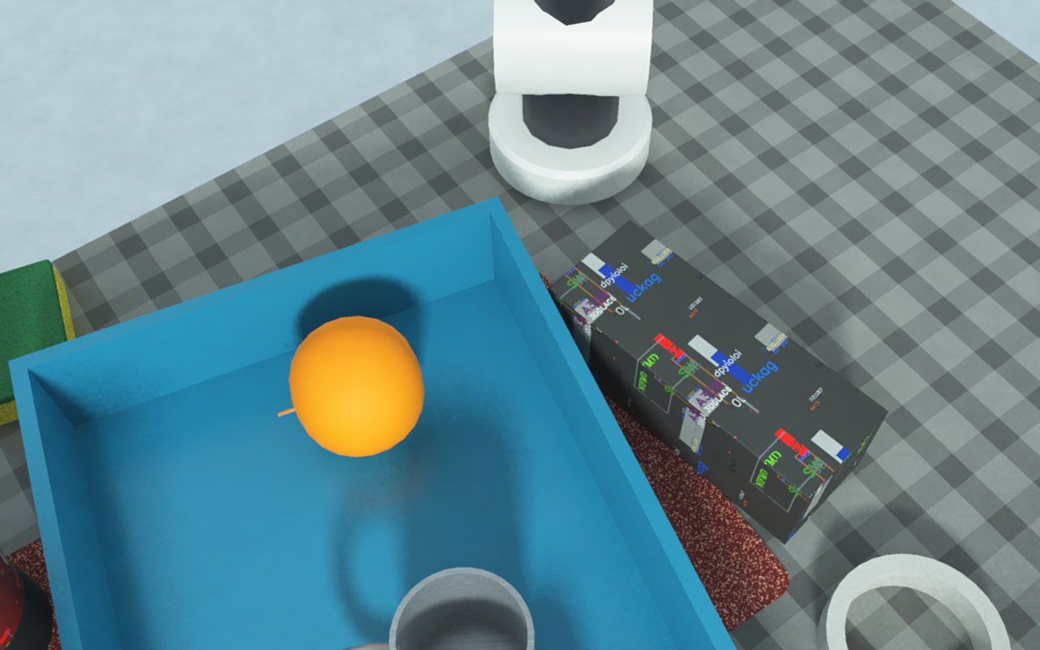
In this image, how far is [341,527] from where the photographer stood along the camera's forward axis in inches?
24.82

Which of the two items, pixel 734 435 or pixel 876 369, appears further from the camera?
pixel 876 369

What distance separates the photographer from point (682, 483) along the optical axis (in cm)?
64.3

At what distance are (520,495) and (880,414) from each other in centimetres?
20.9

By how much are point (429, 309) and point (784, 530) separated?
26.5cm

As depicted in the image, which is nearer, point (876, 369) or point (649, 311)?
point (649, 311)

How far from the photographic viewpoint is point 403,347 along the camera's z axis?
24.34 inches

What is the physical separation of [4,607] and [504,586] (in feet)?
0.838

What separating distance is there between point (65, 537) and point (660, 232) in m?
0.420

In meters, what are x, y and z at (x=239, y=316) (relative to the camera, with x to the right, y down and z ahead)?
(-0.169, -0.005, 0.648)

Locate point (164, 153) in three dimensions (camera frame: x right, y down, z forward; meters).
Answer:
(-0.544, -0.262, 1.651)

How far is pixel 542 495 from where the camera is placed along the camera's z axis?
2.097ft

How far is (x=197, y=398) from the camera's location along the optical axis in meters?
0.679

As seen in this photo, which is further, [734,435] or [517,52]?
[517,52]

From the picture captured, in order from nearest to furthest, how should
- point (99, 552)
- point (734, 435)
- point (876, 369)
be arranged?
point (734, 435) < point (99, 552) < point (876, 369)

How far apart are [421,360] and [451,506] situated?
103mm

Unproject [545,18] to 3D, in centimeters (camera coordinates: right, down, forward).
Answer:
(1.5, -18.5, 65.1)

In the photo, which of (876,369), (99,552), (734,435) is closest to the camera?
(734,435)

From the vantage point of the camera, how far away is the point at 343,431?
23.65 inches

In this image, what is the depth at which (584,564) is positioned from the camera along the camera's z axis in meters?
0.616

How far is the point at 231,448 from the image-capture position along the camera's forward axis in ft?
2.164

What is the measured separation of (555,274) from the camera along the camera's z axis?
0.729 m

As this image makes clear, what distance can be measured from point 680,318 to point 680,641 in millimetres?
180
